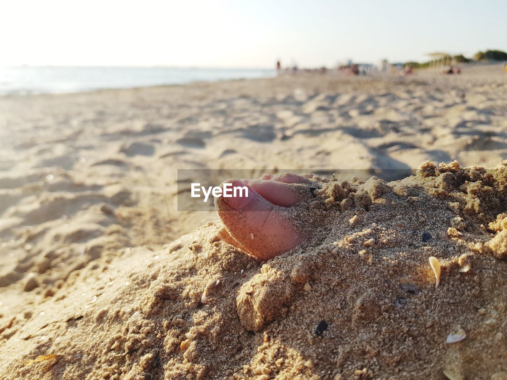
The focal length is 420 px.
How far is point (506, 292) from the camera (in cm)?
21.4
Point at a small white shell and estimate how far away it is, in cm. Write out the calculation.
Pixel: (435, 269)
Edge pixels: (433, 256), (437, 287)
Span in the image = √((437 - 433)² + (287 - 256)²) = 31 px
Physical span ≈ 1.7 cm
Distance from the camera = focal length × physical span / span in the image = 420 × 1.7 / 31 = 23.0 cm
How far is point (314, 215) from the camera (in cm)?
29.3
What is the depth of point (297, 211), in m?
0.29
